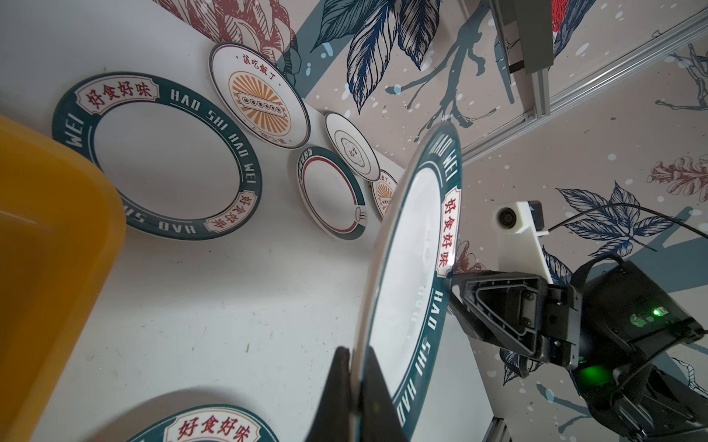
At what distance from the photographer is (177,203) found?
25.0 cm

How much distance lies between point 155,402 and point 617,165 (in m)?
0.953

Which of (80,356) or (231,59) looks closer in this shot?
(80,356)

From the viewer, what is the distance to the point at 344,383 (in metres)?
0.074

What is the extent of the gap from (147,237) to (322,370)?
0.779 ft

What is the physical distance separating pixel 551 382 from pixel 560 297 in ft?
2.080

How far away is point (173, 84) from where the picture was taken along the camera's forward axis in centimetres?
28.4

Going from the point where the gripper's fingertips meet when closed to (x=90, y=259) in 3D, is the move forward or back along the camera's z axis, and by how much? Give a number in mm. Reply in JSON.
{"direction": "forward", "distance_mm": 50}

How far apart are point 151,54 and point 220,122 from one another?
100 millimetres

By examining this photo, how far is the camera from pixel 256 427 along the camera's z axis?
220mm

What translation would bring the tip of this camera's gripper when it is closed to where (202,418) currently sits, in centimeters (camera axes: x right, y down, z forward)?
(-11.8, 9.9, 10.2)

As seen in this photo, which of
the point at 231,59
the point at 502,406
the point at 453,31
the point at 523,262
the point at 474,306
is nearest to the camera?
the point at 474,306

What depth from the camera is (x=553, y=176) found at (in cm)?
70.1

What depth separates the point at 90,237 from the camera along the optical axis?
0.157 meters

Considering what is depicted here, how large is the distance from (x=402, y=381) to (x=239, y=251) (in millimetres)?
216

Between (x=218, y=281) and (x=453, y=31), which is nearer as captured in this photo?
(x=218, y=281)

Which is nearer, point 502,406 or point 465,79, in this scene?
point 465,79

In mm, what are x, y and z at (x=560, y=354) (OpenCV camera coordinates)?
(173, 109, 207)

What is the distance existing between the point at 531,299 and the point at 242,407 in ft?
0.916

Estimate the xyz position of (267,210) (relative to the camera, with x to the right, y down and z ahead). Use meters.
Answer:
(-0.117, -0.007, 0.341)

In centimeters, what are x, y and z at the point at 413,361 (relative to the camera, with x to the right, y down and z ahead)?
(4.3, 9.7, 17.7)

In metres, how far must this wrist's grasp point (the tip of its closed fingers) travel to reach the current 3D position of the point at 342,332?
0.288

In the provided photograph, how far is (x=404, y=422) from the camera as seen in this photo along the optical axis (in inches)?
5.96

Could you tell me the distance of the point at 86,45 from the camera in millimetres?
246

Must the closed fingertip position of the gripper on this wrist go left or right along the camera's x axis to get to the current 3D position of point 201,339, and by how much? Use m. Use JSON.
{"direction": "left", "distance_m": 0.138}

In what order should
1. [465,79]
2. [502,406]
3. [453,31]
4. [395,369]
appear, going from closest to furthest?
[395,369] → [453,31] → [465,79] → [502,406]

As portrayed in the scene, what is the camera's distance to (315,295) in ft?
1.148
